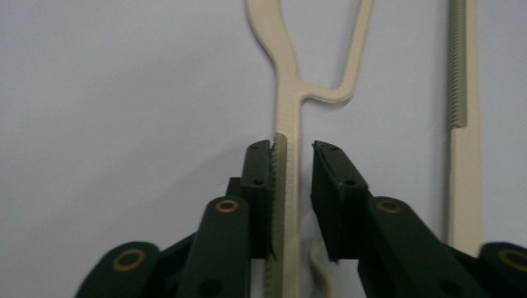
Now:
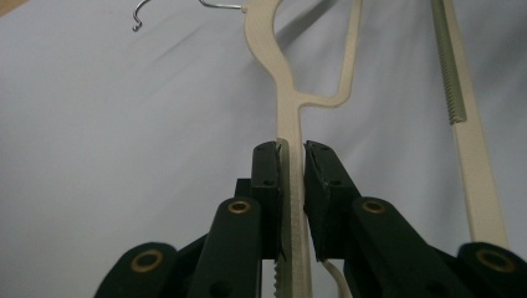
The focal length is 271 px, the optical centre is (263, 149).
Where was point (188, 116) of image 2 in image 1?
[169, 49]
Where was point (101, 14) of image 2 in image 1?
out of view
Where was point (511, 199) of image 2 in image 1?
out of view
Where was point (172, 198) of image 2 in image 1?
[144, 165]
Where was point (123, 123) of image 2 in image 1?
[65, 50]
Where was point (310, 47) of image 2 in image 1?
out of view
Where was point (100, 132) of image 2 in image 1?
[23, 59]
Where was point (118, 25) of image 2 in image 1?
out of view
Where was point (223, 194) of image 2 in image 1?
[224, 163]
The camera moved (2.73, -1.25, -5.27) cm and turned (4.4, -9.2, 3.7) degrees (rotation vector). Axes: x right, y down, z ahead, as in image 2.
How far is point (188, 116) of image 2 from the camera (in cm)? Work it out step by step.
Match in image 1: (169, 49)
Lens distortion: small
With the camera's turn undone = (169, 49) rotated by (-4.4, 9.2, -3.7) degrees = (212, 80)
Parallax in y = 80 - 116 = -36 px
Pixels from centre = 80 - 149 = -69 px
Depth = (focal length · move down - pixels from centre · move ahead) / parallax = (271 · (-1.25) - (-69) · (-5.27)) / (-36) = (-338.75 - 363.63) / (-36) = -702.38 / (-36) = 19.5 cm
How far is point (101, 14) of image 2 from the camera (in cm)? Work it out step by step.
Match in image 1: out of view, so can't triangulate
Depth by eye ≈ 26.3 cm
